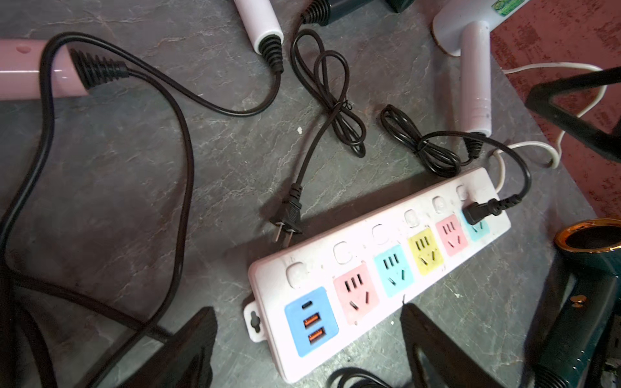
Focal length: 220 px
Question: Find the depth of pixel (x=501, y=209).
Answer: Close to 21.8 centimetres.

Question: Can you tell how far pixel (x=339, y=354) is from the camera?
Answer: Roughly 18.7 centimetres.

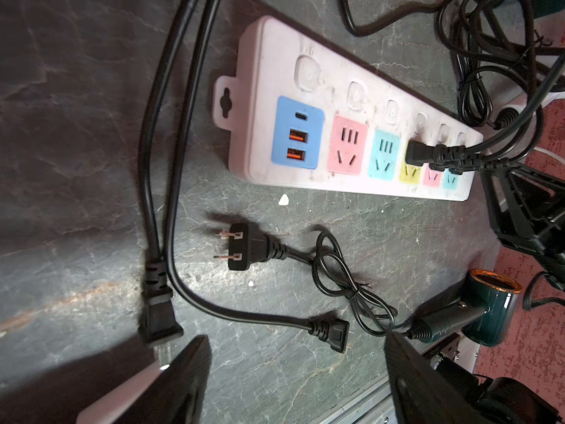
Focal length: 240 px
Question: Find the depth of pixel (x=97, y=246).
Answer: Close to 12.7 centimetres.

Question: Can you tell how far pixel (x=61, y=48) is from the camera?
Answer: Roughly 10.4 centimetres.

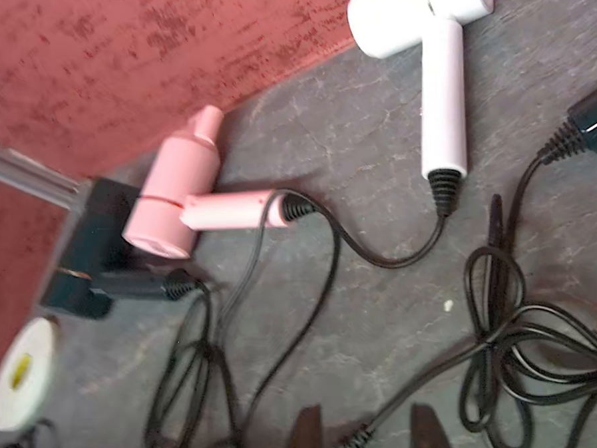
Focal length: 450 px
Question: Find the depth of pixel (x=593, y=87).
Answer: Close to 27.6 centimetres.

Question: Can you tell how far pixel (x=387, y=40) is from the camera?
Answer: Roughly 38.3 centimetres.

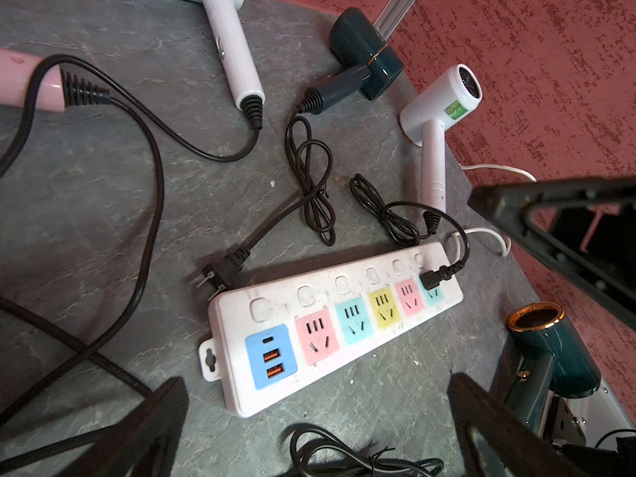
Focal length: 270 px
Question: Find the depth of pixel (x=231, y=429).
Answer: Close to 19.1 centimetres.

Question: Can you tell how far pixel (x=320, y=190) is from the camera?
Answer: Roughly 29.4 centimetres.

